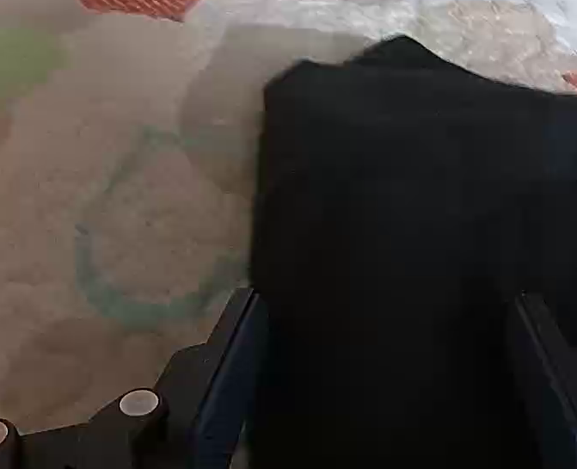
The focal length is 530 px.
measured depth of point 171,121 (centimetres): 22.0
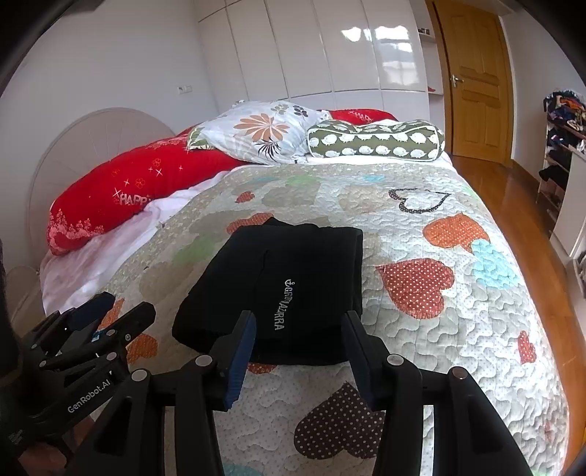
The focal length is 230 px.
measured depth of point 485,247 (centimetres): 23.4
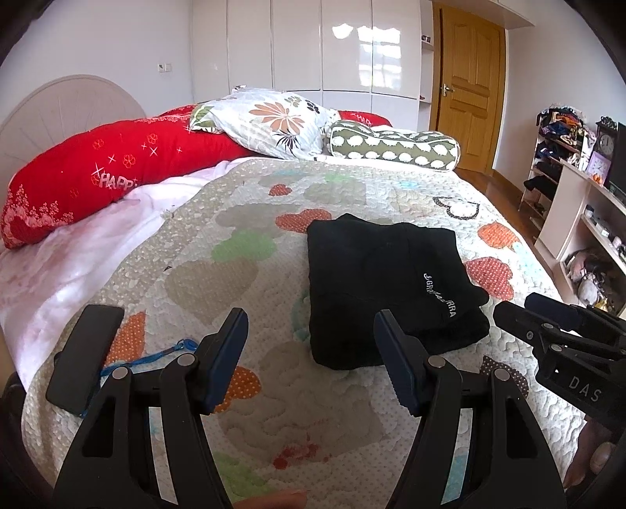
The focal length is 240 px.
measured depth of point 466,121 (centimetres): 203.6
